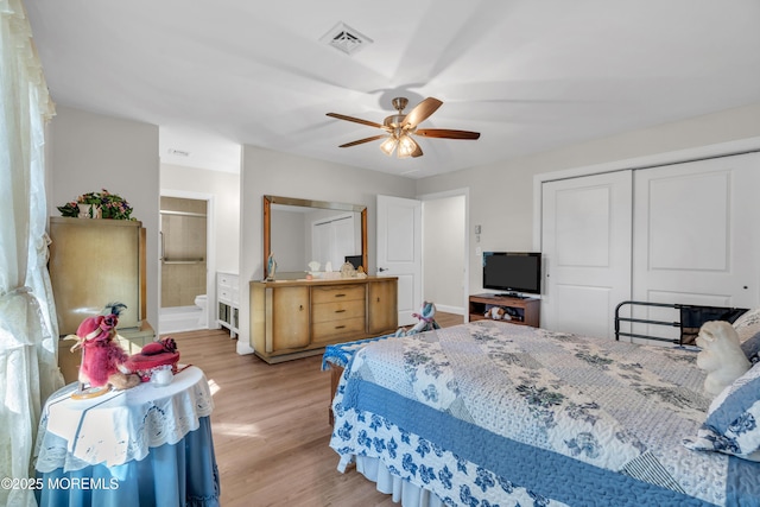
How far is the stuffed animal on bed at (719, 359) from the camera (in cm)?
125.6
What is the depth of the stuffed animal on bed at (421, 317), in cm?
250.4
